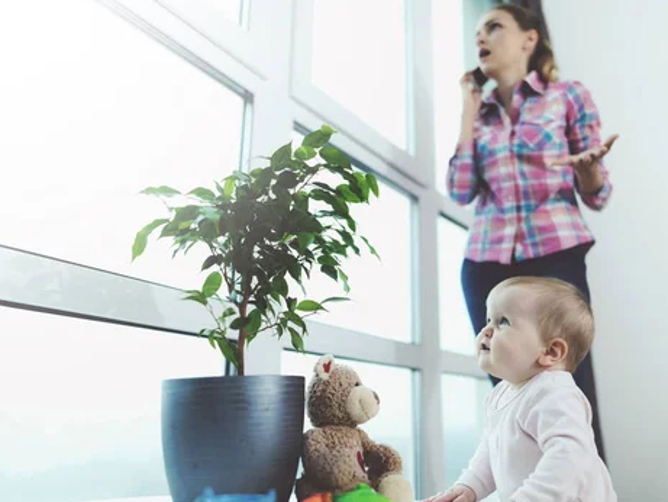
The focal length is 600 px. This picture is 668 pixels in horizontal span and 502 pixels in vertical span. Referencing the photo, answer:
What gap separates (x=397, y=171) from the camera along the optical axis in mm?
1774

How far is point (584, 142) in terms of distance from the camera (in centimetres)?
163

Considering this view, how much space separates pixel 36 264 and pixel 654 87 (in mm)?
2421

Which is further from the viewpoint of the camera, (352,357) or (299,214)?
(352,357)

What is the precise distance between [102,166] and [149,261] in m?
0.18

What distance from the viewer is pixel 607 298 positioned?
234 centimetres

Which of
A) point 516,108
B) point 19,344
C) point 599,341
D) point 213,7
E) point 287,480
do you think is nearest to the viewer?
point 287,480

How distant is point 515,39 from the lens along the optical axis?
1767mm

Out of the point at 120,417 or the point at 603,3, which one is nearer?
the point at 120,417

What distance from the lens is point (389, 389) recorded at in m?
1.66

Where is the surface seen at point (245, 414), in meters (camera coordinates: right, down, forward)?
(-0.10, 0.19, 0.68)

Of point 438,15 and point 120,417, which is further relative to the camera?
point 438,15

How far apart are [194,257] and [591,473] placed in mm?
783

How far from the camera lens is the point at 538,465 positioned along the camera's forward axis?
78 centimetres

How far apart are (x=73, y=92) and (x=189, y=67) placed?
0.25 metres

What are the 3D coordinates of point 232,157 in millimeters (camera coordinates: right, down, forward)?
(-211, -195, 1261)

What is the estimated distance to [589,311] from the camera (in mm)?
996

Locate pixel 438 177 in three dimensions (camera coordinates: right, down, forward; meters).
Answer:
(0.37, -0.26, 2.12)

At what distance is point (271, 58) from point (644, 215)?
173 cm

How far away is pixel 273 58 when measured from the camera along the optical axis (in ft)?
4.35

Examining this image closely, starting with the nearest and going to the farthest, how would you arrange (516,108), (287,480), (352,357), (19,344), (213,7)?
(287,480) → (19,344) → (213,7) → (352,357) → (516,108)

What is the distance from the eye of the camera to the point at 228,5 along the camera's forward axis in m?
1.33

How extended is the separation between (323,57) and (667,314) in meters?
1.63
